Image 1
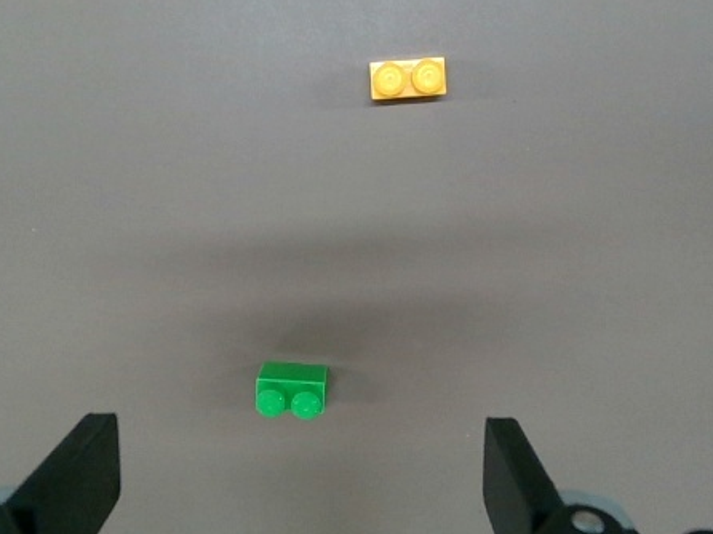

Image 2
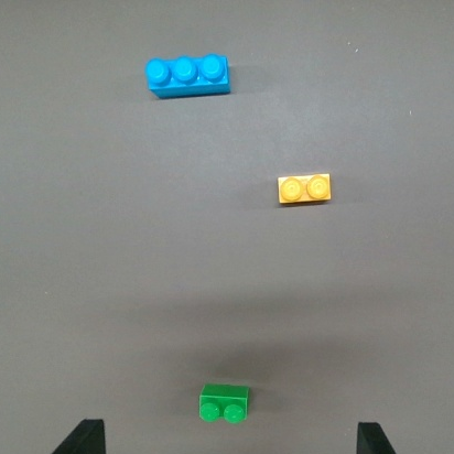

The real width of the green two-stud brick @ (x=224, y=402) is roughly 46 mm.
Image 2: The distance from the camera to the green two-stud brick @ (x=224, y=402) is 570 mm.
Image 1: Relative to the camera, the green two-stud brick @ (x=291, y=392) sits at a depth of 570 mm.
